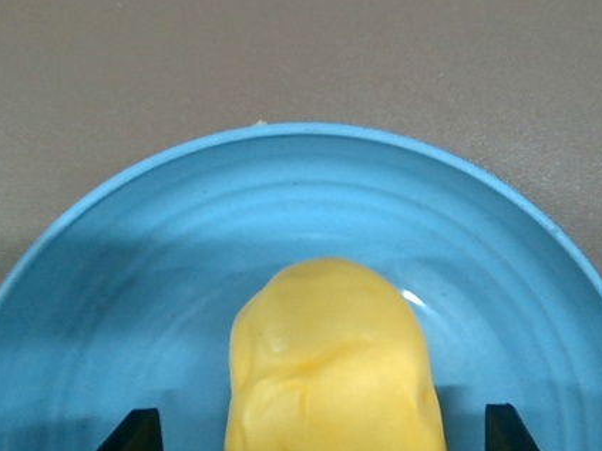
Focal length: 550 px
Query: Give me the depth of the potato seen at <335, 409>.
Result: 0.115 metres.
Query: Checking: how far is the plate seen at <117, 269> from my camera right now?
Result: 0.165 metres.
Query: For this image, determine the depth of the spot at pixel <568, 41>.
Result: 0.167 metres.
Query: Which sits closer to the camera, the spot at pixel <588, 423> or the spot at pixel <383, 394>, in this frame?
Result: The spot at pixel <383, 394>.
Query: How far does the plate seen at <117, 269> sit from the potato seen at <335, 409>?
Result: 0.082 metres.
